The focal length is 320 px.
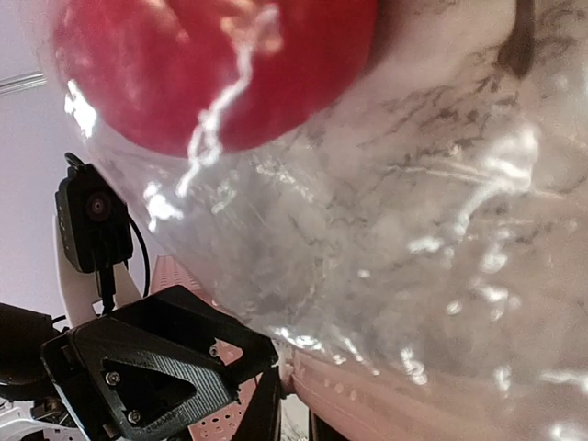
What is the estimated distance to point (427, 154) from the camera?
0.203 feet

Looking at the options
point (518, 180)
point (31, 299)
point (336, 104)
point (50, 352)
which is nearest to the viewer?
point (518, 180)

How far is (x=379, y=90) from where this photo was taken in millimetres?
72

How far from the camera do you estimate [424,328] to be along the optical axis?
2.70 inches

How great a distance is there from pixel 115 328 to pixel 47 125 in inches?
30.09

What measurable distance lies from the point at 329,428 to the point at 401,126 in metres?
0.070

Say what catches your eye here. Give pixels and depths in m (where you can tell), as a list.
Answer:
- zip-top bag (395, 258): 0.077 m
- pinkish zip strip (386, 387)

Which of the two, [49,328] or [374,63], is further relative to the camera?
[49,328]

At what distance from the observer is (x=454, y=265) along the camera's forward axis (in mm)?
59

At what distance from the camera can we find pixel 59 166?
606 mm

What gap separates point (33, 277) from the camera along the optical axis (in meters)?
0.554

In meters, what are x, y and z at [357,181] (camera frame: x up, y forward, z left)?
(0.010, 0.089, -0.020)

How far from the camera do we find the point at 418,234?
0.225 feet

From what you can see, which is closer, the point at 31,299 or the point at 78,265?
the point at 78,265

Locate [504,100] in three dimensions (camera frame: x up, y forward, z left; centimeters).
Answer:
(2.0, 4.2, -3.7)

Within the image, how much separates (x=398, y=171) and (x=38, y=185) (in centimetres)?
79.9

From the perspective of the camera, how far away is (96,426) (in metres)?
0.116
